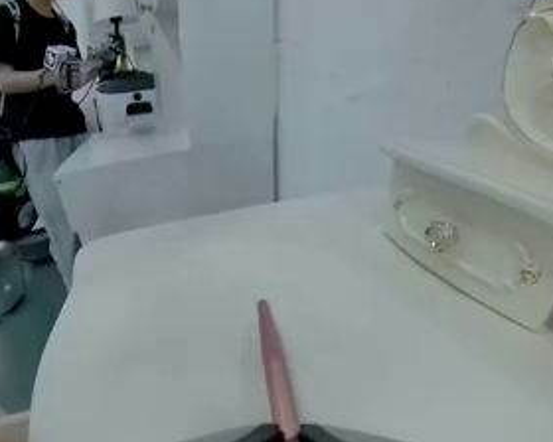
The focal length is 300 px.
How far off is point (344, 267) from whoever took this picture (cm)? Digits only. 24.2
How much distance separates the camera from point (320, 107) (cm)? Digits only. 65.1
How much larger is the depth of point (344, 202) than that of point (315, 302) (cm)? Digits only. 18.1
